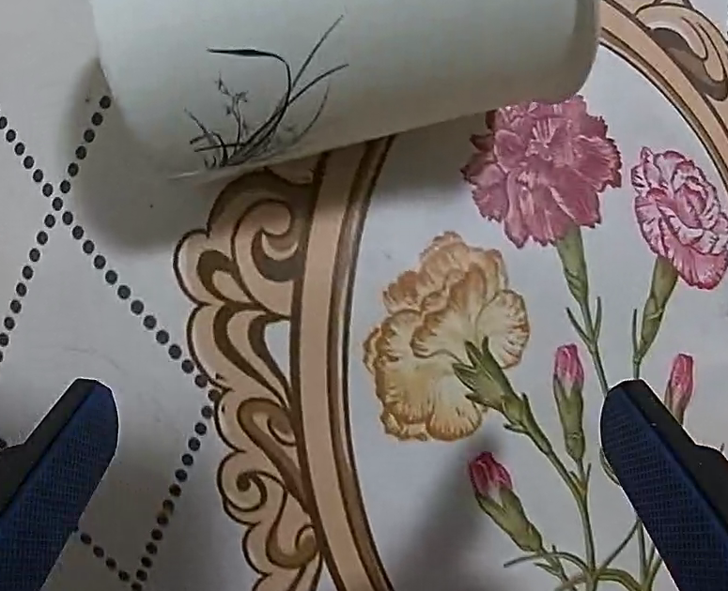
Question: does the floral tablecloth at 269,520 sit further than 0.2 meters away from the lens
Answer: nope

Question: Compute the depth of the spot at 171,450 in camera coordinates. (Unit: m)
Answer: 0.141 meters

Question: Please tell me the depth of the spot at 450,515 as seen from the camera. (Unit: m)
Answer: 0.153 meters

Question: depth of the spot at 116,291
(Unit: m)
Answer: 0.137 meters

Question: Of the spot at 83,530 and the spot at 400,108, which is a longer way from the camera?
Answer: the spot at 83,530

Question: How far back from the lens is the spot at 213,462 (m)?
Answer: 0.143 meters

